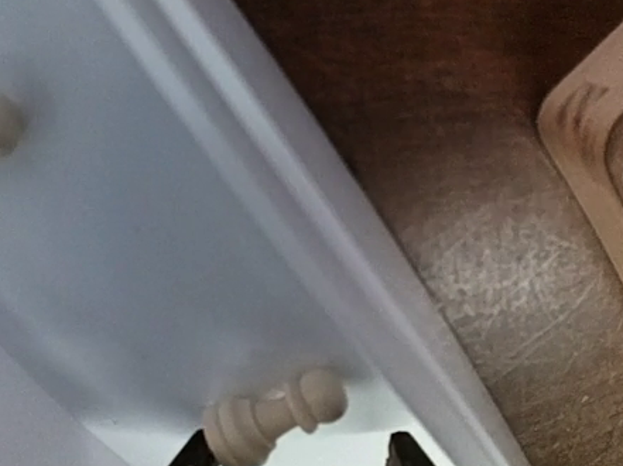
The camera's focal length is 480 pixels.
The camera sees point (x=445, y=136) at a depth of 8.0 cm.
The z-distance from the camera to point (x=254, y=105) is 7.2 cm.
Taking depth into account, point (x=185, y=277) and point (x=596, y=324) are 9.4 cm apart.
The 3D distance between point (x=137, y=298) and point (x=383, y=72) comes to 6.1 cm.
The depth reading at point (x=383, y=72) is 7.5 cm.
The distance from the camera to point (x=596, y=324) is 9.9 cm.
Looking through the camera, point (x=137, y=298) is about 8.6 cm away.
